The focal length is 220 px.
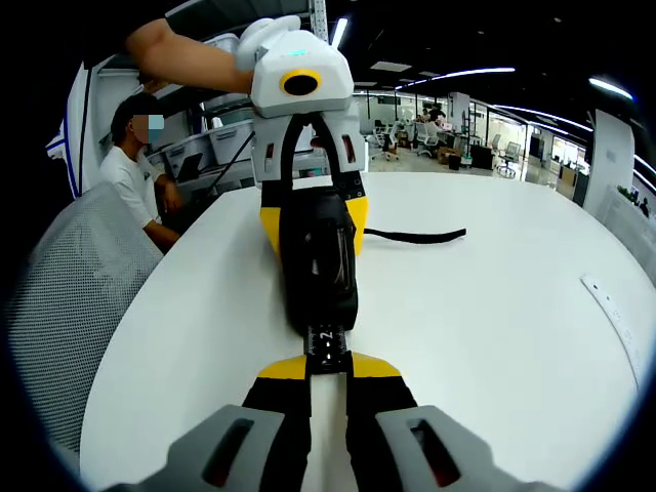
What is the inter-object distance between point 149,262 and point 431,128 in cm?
516.3

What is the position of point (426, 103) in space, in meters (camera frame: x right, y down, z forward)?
(2.574, -4.078, 4.448)

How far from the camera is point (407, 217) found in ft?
0.938

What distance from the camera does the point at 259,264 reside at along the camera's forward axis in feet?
0.724

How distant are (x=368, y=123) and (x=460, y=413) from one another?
20.046 feet

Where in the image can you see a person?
[128, 174]

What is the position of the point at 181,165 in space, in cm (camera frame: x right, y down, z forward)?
(-91.7, -53.3, 101.2)

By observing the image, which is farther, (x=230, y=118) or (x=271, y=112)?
(x=230, y=118)

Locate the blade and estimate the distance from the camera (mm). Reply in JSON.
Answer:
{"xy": [325, 345], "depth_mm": 126}

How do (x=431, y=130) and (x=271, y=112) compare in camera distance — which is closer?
(x=271, y=112)

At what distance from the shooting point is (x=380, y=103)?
4.747 metres

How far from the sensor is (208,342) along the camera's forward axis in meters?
0.140

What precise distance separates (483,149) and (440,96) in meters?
2.209

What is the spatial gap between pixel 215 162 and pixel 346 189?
1.241 meters

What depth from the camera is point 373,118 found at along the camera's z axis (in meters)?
4.922

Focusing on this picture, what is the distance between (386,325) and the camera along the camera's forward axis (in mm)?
149

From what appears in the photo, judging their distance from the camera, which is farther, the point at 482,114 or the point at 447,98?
the point at 447,98

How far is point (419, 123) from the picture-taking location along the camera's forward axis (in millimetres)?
3982

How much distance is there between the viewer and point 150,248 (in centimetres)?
24.2
